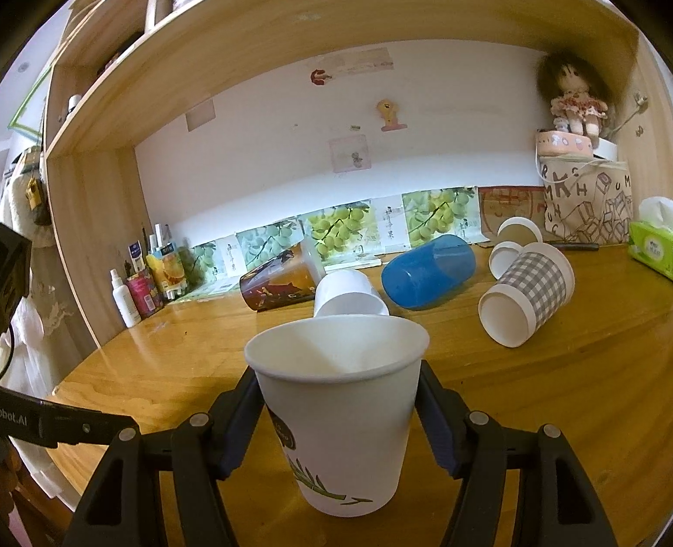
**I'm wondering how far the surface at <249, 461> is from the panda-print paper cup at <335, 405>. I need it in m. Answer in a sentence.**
Measured in 3D, the distance from the panda-print paper cup at <335, 405> to the surface at <249, 461> is 0.122m.

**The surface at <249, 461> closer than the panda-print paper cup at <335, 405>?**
no

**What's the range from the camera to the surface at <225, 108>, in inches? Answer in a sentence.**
Looking through the camera, the surface at <225, 108> is about 18.6in away.

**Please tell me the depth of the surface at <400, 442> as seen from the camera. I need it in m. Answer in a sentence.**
The range from the camera to the surface at <400, 442> is 0.086m.

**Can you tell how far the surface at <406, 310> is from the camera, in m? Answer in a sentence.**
Measured from the camera, the surface at <406, 310> is 0.283m away.

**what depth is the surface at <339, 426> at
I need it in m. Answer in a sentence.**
Along the camera's viewing axis, the surface at <339, 426> is 0.072m out.

